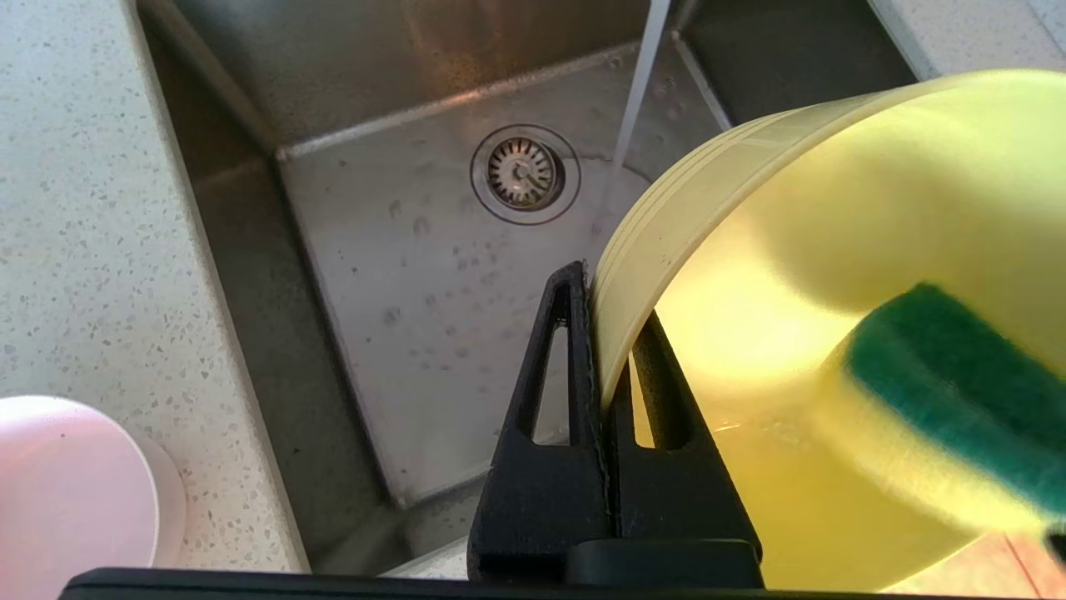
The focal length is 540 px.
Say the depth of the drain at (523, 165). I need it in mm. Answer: ~578 millimetres
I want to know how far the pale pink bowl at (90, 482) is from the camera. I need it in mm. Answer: ~264 millimetres
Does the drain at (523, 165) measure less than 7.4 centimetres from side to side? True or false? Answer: false
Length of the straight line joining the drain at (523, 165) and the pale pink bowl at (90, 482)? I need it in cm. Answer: ~44.3 centimetres
